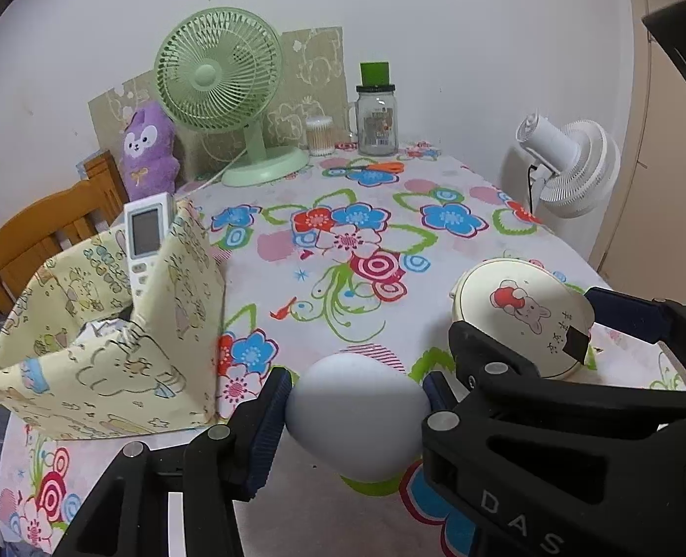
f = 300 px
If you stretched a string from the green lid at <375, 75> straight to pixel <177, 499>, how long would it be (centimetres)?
61.5
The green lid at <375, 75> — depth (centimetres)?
45.1
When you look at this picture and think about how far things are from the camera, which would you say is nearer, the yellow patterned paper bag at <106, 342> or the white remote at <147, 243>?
yellow patterned paper bag
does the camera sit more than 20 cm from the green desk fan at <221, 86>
Yes.
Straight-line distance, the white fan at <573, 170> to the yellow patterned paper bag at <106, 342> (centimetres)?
84.5
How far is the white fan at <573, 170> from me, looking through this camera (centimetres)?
53.9
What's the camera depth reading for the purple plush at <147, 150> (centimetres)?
47.3
